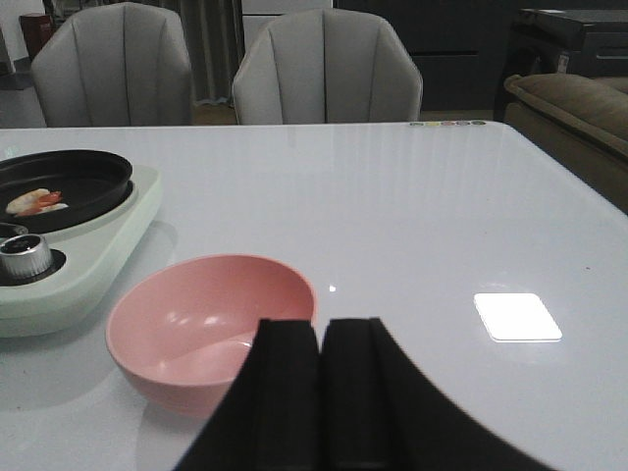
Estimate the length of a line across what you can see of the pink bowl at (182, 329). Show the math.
True span ~ 13.2 cm
Opposite edges: (134, 386), (270, 259)
Span in pixels = sqrt((270 - 134)**2 + (386 - 259)**2) = 186 px
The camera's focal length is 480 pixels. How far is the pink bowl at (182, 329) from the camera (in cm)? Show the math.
Depth = focal length * true span / span in pixels = 480 * 13.2 / 186 = 34.1 cm
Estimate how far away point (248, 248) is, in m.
0.504
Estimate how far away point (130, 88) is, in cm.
157.0
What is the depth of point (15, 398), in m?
0.331
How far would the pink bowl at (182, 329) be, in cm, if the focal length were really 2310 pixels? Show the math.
Depth = focal length * true span / span in pixels = 2310 * 13.2 / 186 = 163.9 cm
